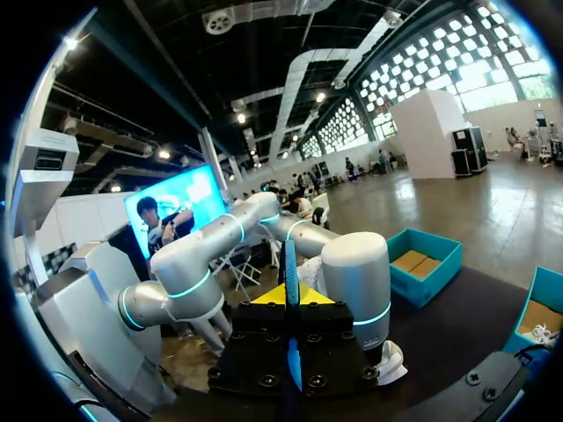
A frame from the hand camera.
Input: What's the z-distance of the surface at (347, 159) from the camera?
Output: approximately 7.69 m
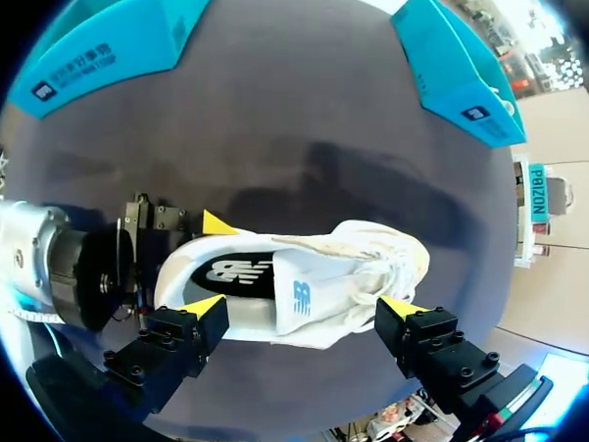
Input: What's the z-distance of the surface at (384, 323) from the camera?
Output: approximately 0.09 m
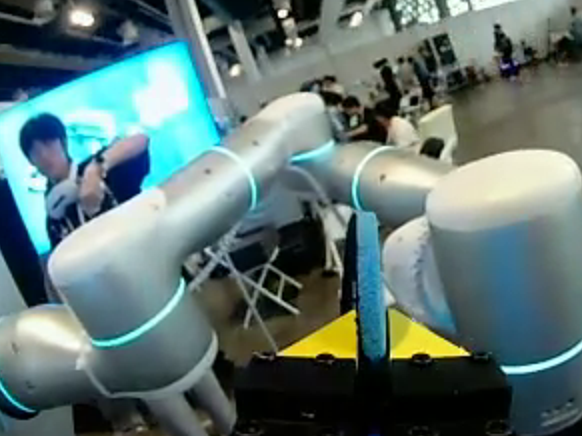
Input: What's the z-distance of the surface at (445, 255) from the camera?
Output: approximately 0.22 m
